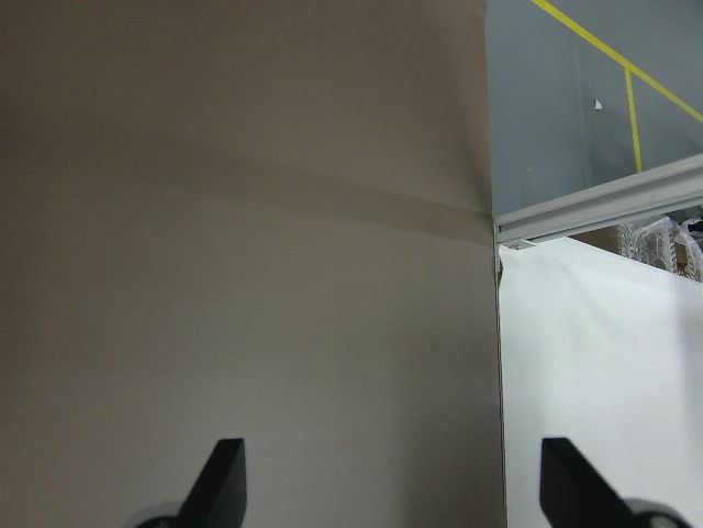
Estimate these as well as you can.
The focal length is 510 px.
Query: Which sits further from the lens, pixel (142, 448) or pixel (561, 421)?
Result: Pixel (561, 421)
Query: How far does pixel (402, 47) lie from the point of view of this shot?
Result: 513 mm
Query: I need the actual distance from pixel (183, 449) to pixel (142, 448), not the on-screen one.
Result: 26 mm
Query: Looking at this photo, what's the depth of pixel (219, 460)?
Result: 122 mm
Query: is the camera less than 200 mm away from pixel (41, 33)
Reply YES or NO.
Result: NO
